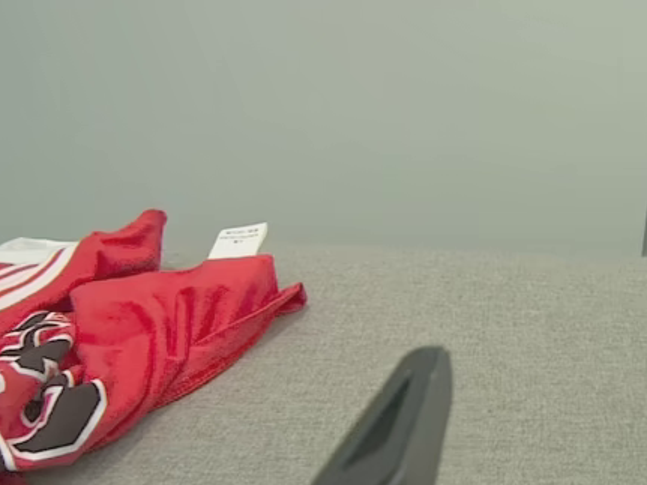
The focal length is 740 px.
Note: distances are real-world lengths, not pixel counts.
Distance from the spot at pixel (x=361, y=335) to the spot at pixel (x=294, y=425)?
0.079 metres
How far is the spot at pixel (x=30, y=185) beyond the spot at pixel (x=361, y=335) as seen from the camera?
0.527 metres
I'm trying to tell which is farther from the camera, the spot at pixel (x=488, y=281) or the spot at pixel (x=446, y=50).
The spot at pixel (x=446, y=50)
